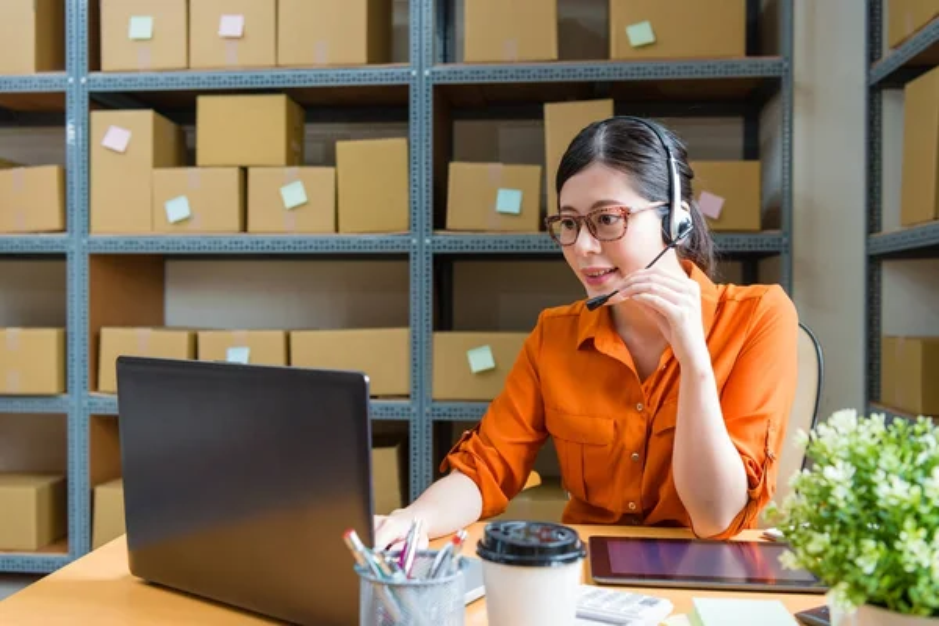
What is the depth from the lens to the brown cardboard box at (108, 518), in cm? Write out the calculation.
Edges: (108, 481), (108, 541)
True size across the view: about 17.2 cm
Size in the image = 541 - 481 = 60 px
Focal length: about 840 px
Depth = focal length * true size / size in the image = 840 * 17.2 / 60 = 240.8 cm
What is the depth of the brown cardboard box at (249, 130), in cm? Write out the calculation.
Edges: (196, 130), (303, 130)
True size across the view: about 30.3 cm
Size in the image = 303 - 196 = 107 px
Depth = focal length * true size / size in the image = 840 * 30.3 / 107 = 237.9 cm
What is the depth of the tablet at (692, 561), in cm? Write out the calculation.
Edges: (589, 565), (812, 574)
True size across the view: about 25.7 cm
Size in the image = sqrt((812 - 589)^2 + (574 - 565)^2) = 223 px
Depth = focal length * true size / size in the image = 840 * 25.7 / 223 = 96.8 cm
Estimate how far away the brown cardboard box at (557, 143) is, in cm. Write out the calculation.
Edges: (549, 102), (551, 214)
True size across the view: about 29.8 cm
Size in the image = sqrt((551 - 549)^2 + (214 - 102)^2) = 112 px
Depth = focal length * true size / size in the image = 840 * 29.8 / 112 = 223.5 cm
